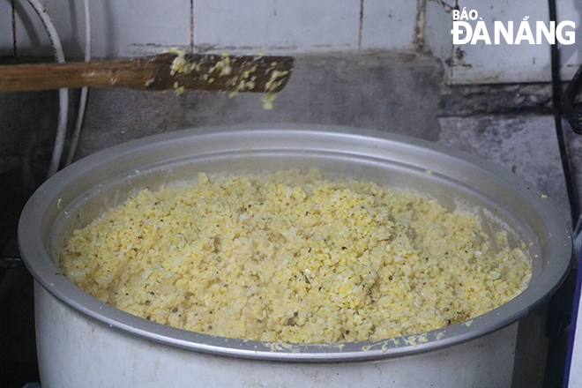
[request] Along whichever side is longest, how long is the cooked mung bean mixture (m)?
[reply] 0.453 m
[request] How far does the cooked mung bean mixture lie from the point of view of this shot (m)?
[reply] 0.895 m
